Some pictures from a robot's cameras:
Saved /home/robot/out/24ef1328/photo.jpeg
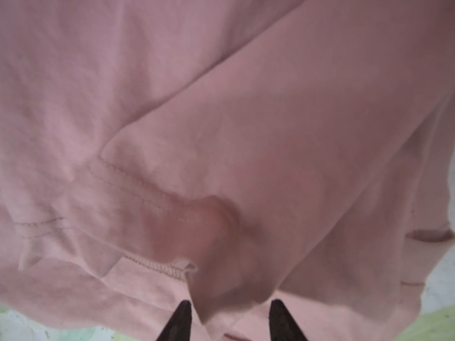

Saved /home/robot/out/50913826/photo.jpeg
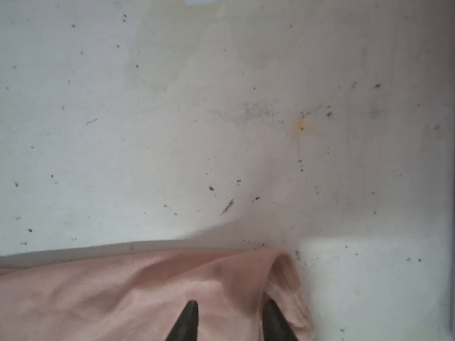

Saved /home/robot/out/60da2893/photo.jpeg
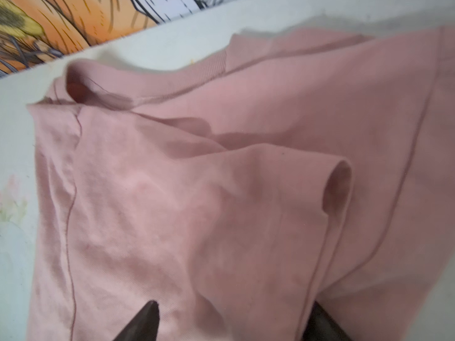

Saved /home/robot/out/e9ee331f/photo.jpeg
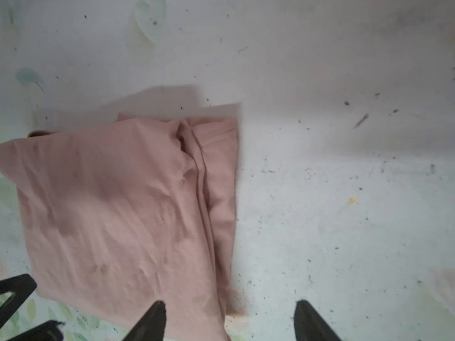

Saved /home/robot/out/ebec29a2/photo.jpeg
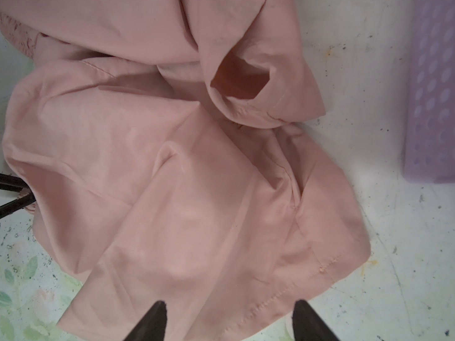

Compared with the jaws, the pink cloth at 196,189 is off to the left.
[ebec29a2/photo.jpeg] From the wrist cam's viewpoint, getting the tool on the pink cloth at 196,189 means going up.
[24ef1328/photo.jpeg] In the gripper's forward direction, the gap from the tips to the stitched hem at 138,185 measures 0.8 in.
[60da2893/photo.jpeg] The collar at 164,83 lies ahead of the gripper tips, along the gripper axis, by 4.0 in.
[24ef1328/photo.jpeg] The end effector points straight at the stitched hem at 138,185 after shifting 1.5 in to the left and 2.0 in up.
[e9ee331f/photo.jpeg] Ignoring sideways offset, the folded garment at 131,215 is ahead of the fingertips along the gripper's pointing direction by 3.7 in.
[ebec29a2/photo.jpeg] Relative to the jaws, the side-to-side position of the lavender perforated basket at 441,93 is 6.7 in to the right.
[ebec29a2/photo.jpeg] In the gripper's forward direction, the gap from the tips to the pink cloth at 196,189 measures 3.4 in.
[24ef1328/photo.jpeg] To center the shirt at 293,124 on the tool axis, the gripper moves 1.0 in to the right and 2.9 in up.
